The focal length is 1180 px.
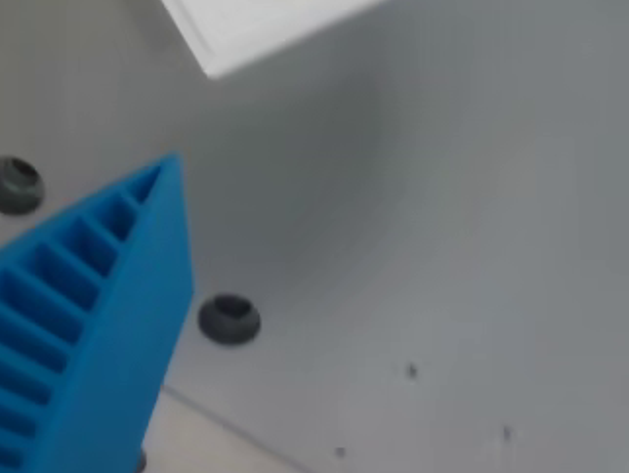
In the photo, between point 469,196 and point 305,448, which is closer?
point 469,196

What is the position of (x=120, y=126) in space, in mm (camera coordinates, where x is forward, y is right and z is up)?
(319, -51, 30)

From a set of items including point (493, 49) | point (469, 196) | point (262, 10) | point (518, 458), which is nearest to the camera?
point (262, 10)

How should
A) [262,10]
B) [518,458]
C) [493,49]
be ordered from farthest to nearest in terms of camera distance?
[518,458]
[493,49]
[262,10]

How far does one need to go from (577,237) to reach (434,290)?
0.043 m

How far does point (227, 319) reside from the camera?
0.346m

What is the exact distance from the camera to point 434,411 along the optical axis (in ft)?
1.166

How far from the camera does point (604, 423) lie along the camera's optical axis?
1.159ft

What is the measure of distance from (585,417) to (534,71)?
0.112m

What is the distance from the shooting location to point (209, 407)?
1.182 feet

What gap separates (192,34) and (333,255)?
9.6 centimetres

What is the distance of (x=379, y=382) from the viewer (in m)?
0.352

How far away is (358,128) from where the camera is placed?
1.032ft

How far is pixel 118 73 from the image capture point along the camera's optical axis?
12.30 inches

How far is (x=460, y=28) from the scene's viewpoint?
299 millimetres

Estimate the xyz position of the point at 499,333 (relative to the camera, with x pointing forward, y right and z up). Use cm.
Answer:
(34.1, 5.4, -2.8)

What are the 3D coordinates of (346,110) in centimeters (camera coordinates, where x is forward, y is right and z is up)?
(31.2, 0.8, 3.3)

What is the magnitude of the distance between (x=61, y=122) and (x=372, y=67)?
8.4 cm

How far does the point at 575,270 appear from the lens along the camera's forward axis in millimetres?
330

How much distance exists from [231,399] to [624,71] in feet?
0.495

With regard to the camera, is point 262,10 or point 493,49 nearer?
point 262,10

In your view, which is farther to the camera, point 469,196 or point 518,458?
point 518,458
